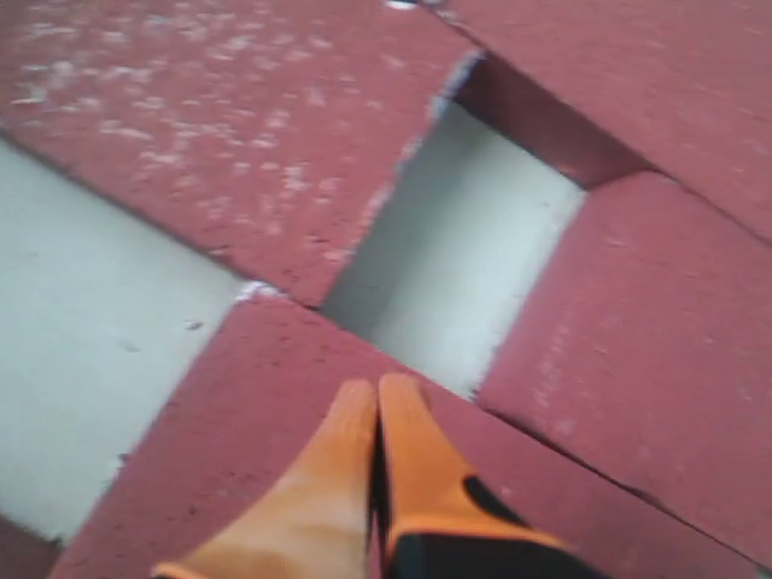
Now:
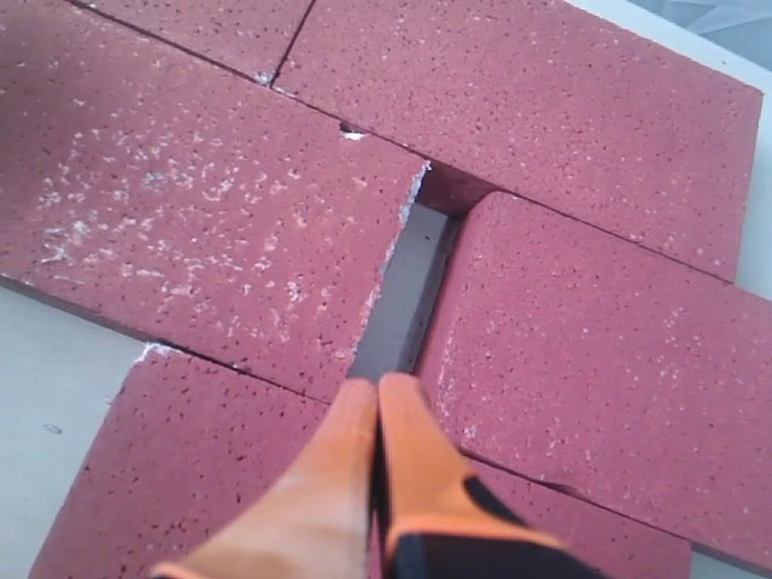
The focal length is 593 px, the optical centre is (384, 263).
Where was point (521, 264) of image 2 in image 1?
[656, 256]
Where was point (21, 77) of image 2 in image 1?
out of view
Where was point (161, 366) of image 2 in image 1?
[258, 307]
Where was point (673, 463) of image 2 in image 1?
[762, 490]
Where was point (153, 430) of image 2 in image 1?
[244, 374]
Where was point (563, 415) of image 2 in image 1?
[664, 425]
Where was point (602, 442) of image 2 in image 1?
[697, 458]
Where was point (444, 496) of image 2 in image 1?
on the gripper
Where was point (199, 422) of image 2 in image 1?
[291, 374]
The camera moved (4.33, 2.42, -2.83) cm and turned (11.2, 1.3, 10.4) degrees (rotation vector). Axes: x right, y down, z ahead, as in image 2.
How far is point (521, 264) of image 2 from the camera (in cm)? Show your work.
Same point in image 1: (656, 256)
Lens distortion: small
Without the rotation = (656, 256) rotated by (-11.2, -1.3, -10.4) degrees = (647, 324)
Parallax in x = 647 − 521 = 126 px
Pixels from centre = 647 − 384 = 263 px
Depth = (focal length × move right − pixels from centre × move ahead) ÷ parallax = (593 × 4.33 − 263 × (-2.83)) ÷ 126 = (2567.69 − (-744.29)) ÷ 126 = 3311.98 ÷ 126 = 26.3 cm
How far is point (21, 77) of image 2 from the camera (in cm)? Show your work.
Same point in image 1: out of view, so can't triangulate
Estimated depth ≈ 24.8 cm
